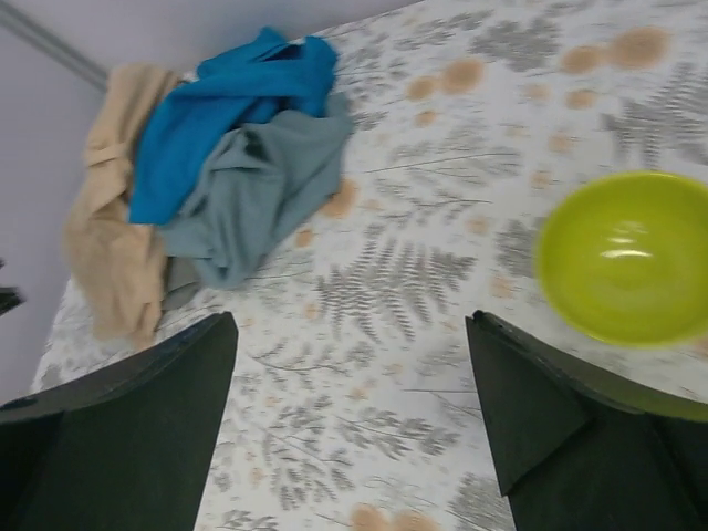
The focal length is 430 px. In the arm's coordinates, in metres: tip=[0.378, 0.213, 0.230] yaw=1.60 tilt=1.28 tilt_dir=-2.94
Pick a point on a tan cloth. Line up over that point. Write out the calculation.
Tan cloth: pixel (116, 257)
Spot straight below the gripper: (491, 380)
Error right in the picture ≈ -0.373 m
Error up in the picture ≈ 0.144 m
Picture right, in the arm's axes = (cos(yaw), sin(yaw)) = (cos(1.60), sin(1.60)) = (-0.029, 1.000)
Picture up, in the arm's axes = (-sin(yaw), cos(yaw)) = (-1.000, -0.029)
Move = error right * picture right + error up * picture up = -0.373 * (-0.029, 1.000) + 0.144 * (-1.000, -0.029) = (-0.133, -0.377) m
Goal = tip + move = (0.378, 0.213) + (-0.133, -0.377) = (0.245, -0.164) m
Distance to move = sqrt((-0.133)^2 + (-0.377)^2) = 0.400 m
Lined up before moving (within 0.02 m)? 0.400 >= 0.02, so no
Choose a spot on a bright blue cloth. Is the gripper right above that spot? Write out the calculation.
Bright blue cloth: pixel (269, 76)
Spot straight below the gripper: (491, 380)
Error right in the picture ≈ -0.166 m
Error up in the picture ≈ 0.297 m
Picture right, in the arm's axes = (cos(yaw), sin(yaw)) = (cos(1.60), sin(1.60)) = (-0.029, 1.000)
Picture up, in the arm's axes = (-sin(yaw), cos(yaw)) = (-1.000, -0.029)
Move = error right * picture right + error up * picture up = -0.166 * (-0.029, 1.000) + 0.297 * (-1.000, -0.029) = (-0.292, -0.175) m
Goal = tip + move = (0.378, 0.213) + (-0.292, -0.175) = (0.086, 0.038) m
Distance to move = sqrt((-0.292)^2 + (-0.175)^2) = 0.340 m
Lined up (within 0.02 m)? 0.340 >= 0.02, so no
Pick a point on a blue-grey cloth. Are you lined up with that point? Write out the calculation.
Blue-grey cloth: pixel (269, 174)
Spot straight below the gripper: (491, 380)
Error right in the picture ≈ -0.175 m
Error up in the picture ≈ 0.198 m
Picture right, in the arm's axes = (cos(yaw), sin(yaw)) = (cos(1.60), sin(1.60)) = (-0.029, 1.000)
Picture up, in the arm's axes = (-sin(yaw), cos(yaw)) = (-1.000, -0.029)
Move = error right * picture right + error up * picture up = -0.175 * (-0.029, 1.000) + 0.198 * (-1.000, -0.029) = (-0.193, -0.181) m
Goal = tip + move = (0.378, 0.213) + (-0.193, -0.181) = (0.185, 0.032) m
Distance to move = sqrt((-0.193)^2 + (-0.181)^2) = 0.265 m
Lined up (within 0.02 m)? 0.265 >= 0.02, so no
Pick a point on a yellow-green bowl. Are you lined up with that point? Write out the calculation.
Yellow-green bowl: pixel (623, 246)
Spot straight below the gripper: (491, 380)
Error right in the picture ≈ 0.102 m
Error up in the picture ≈ 0.081 m
Picture right, in the arm's axes = (cos(yaw), sin(yaw)) = (cos(1.60), sin(1.60)) = (-0.029, 1.000)
Picture up, in the arm's axes = (-sin(yaw), cos(yaw)) = (-1.000, -0.029)
Move = error right * picture right + error up * picture up = 0.102 * (-0.029, 1.000) + 0.081 * (-1.000, -0.029) = (-0.084, 0.100) m
Goal = tip + move = (0.378, 0.213) + (-0.084, 0.100) = (0.294, 0.313) m
Distance to move = sqrt((-0.084)^2 + 0.100^2) = 0.131 m
Lined up (within 0.02 m)? 0.131 >= 0.02, so no
